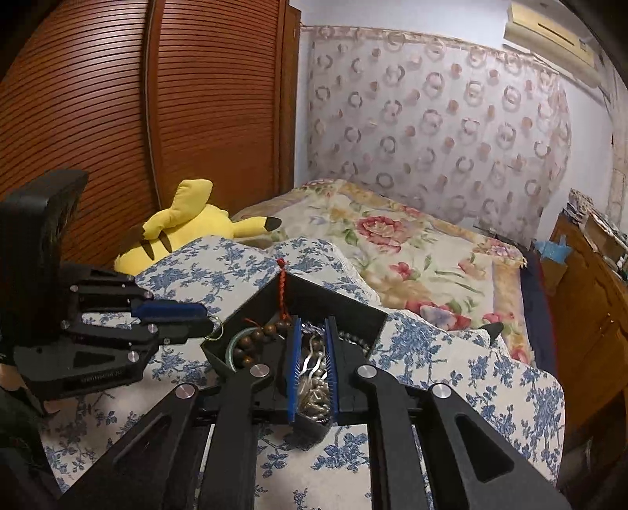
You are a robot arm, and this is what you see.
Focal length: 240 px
depth at pixel [484, 375] - 21.1 centimetres.
depth at pixel [208, 329] - 16.4 centimetres.
depth at pixel [503, 200] - 142.5 centimetres.
depth at pixel [280, 61] - 91.0 centimetres.
